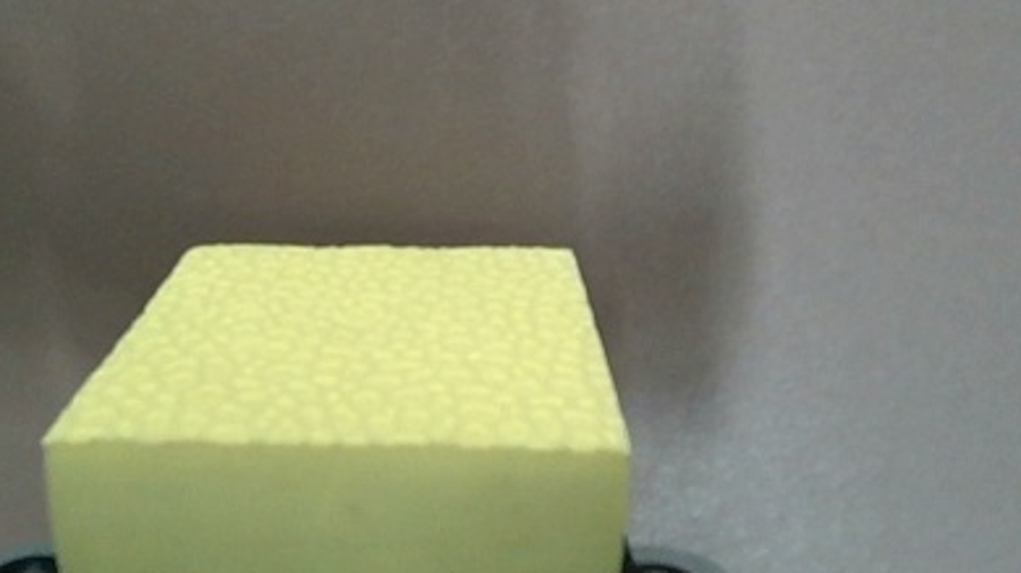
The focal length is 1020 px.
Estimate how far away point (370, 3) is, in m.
0.16
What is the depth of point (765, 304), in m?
0.16
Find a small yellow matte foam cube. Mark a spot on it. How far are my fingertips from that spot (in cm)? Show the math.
Where the fingertips would meet: pixel (373, 525), depth ≈ 16.4 cm
Small yellow matte foam cube: pixel (339, 472), depth ≈ 10.1 cm
Forward = object depth − fingertip depth = 10.1 − 16.4 = -6.3 cm
Right of the fingertips ≈ 0.1 cm
Down from the fingertips ≈ -2.9 cm
Distance = √(forward² + right² + down²) = √((-6.3)² + 0.1² + (-2.9)²) = 6.9 cm
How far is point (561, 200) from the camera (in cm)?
16.3
